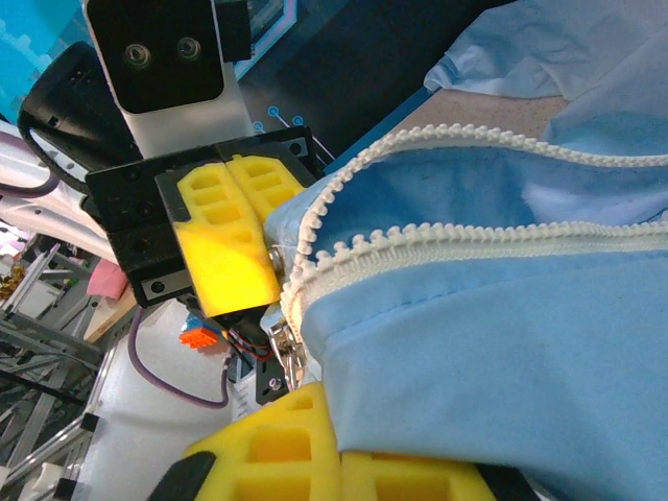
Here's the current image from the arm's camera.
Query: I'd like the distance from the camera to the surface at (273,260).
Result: roughly 112 mm
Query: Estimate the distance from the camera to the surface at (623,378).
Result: roughly 64 mm
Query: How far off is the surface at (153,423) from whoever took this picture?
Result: roughly 606 mm
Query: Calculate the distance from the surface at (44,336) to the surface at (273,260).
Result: roughly 4139 mm
